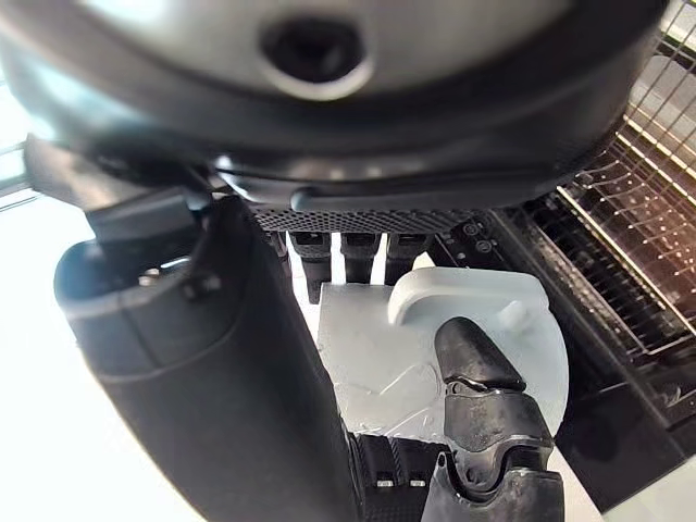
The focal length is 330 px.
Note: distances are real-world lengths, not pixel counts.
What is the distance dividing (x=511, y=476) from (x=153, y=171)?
111 millimetres

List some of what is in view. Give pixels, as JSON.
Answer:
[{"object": "mug", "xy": [435, 348]}]

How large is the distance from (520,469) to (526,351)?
1.55 inches

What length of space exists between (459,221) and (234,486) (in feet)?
0.248

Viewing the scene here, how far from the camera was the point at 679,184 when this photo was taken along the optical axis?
39.1 cm

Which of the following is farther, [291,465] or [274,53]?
[291,465]

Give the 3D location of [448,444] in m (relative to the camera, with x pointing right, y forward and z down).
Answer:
(0.032, 0.104, 0.054)

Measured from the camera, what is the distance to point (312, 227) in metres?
0.089

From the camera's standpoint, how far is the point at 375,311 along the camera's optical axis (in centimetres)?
12.9

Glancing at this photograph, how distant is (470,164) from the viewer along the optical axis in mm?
53

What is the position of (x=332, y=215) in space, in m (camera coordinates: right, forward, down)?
(-0.004, 0.079, -0.014)

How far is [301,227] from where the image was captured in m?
0.087

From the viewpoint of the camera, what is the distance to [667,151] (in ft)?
1.323

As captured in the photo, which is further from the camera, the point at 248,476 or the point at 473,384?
the point at 473,384

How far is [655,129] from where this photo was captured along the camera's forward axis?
0.412 m

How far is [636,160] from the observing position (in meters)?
0.412
